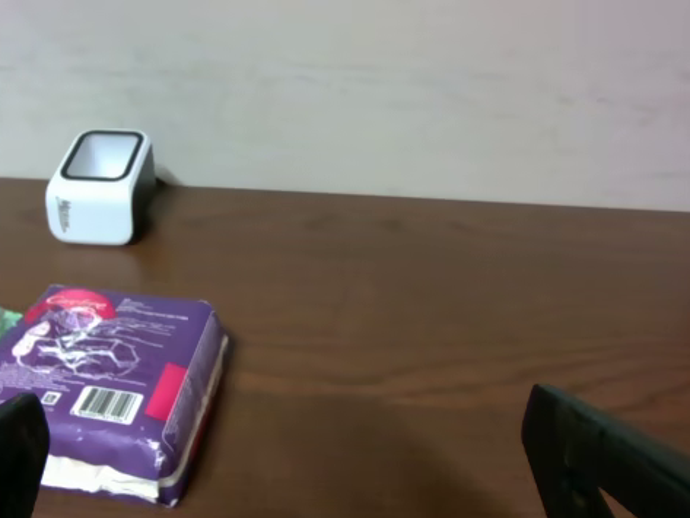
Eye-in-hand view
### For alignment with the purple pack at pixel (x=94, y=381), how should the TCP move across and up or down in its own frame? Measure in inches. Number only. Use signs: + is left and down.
[3.8, 3.5]

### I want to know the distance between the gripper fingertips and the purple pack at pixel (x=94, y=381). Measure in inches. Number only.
7.1

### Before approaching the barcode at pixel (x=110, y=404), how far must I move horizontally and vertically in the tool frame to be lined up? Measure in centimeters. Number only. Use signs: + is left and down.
[8.4, 9.1]

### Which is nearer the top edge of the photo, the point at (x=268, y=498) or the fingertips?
the fingertips

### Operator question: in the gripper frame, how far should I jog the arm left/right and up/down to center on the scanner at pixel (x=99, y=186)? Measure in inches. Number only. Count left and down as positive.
[6.8, 2.0]

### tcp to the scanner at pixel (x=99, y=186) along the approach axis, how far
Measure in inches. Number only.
14.5

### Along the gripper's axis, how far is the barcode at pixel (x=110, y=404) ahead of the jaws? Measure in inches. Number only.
4.4

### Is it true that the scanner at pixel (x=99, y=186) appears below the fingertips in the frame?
no

